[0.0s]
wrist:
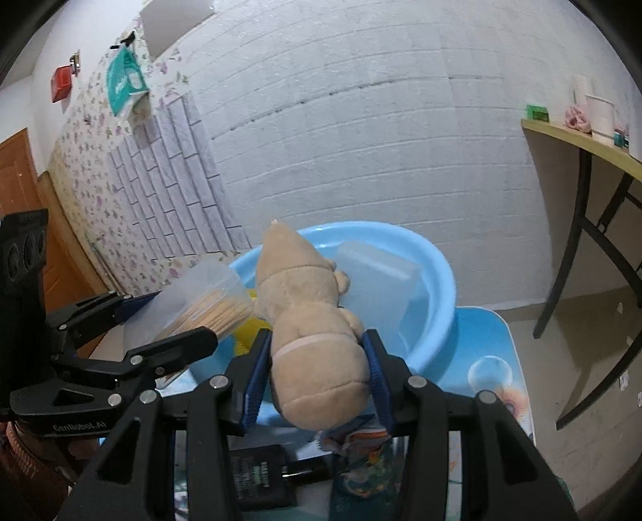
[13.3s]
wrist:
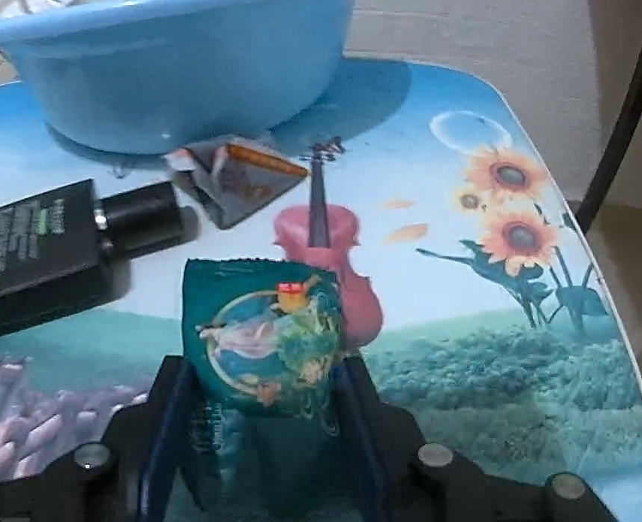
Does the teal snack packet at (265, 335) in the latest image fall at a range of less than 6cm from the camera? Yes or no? no
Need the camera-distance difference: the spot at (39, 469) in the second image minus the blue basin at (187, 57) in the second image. -5.5cm
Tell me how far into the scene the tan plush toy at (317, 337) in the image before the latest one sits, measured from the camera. 9.8cm
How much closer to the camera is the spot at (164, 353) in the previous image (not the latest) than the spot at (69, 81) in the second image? 6.8cm
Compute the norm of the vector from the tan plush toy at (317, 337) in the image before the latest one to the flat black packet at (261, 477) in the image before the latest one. 14.7cm
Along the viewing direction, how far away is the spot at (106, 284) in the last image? 15.0cm
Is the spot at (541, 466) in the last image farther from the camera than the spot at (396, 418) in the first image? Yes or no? yes
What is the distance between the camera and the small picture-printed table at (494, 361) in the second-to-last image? 18.9cm
